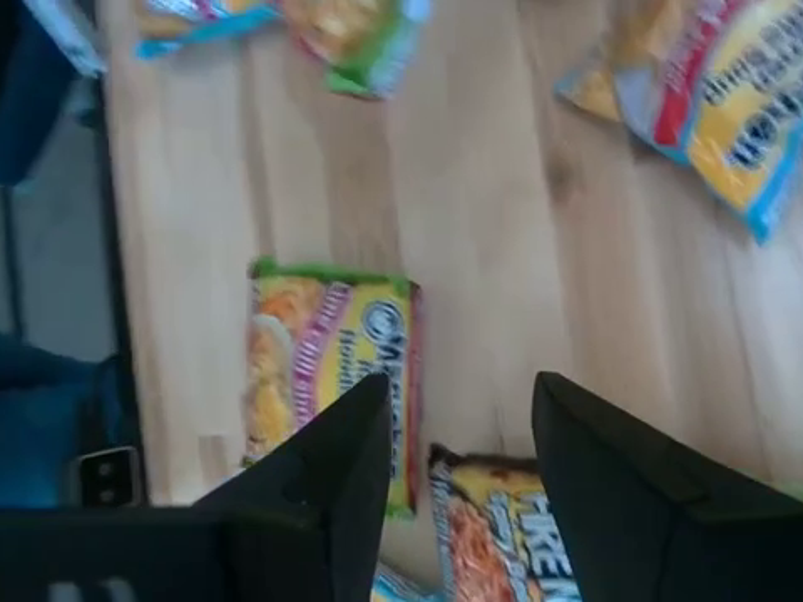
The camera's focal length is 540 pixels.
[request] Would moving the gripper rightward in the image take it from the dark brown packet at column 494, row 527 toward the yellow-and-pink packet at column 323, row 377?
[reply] No
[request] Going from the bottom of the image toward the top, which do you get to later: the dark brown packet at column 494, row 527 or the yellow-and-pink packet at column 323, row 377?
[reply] The yellow-and-pink packet
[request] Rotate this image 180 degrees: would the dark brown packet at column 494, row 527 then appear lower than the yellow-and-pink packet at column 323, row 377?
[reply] No
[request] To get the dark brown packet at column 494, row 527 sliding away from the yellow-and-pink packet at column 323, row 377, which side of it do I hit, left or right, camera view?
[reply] Left
